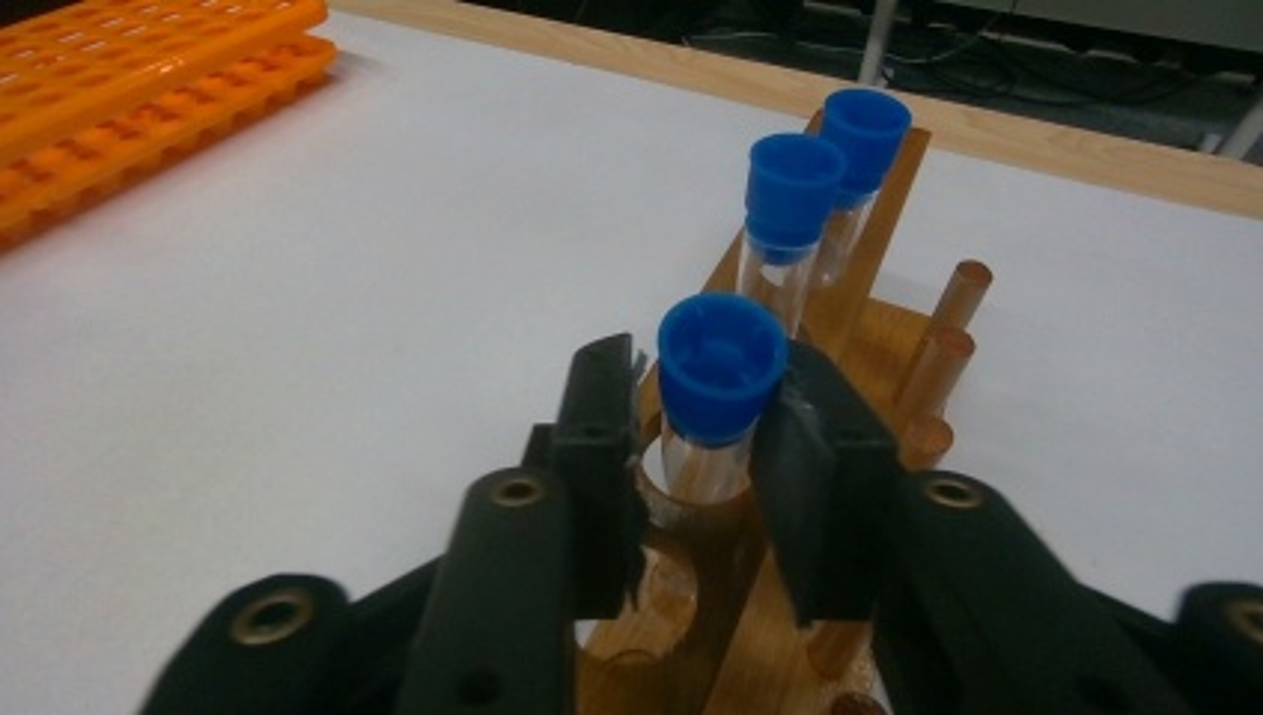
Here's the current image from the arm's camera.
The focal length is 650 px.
### Is the orange rack located at (138,78) closer to the camera than the blue cap located at (722,335)? Choose closer if so, farther if not.
[A] closer
[B] farther
B

### Judging by the photo, is the blue-capped test tube located at (796,159) more to the left or more to the right than the orange rack located at (138,78)?
[A] right
[B] left
A

### versus the orange rack located at (138,78), is the blue-capped test tube located at (796,159) farther or closer in camera depth?
[A] farther
[B] closer
B

### In this photo, with respect to the blue cap located at (722,335), does the orange rack located at (138,78) appear left or right?
[A] right
[B] left
B

### Against the blue cap located at (722,335), is the blue-capped test tube located at (796,159) down or up in the picture?
[A] up
[B] down
A

### The blue cap located at (722,335) won't move. To reach it, does the orange rack located at (138,78) go up or down in the image?
[A] down
[B] up
A

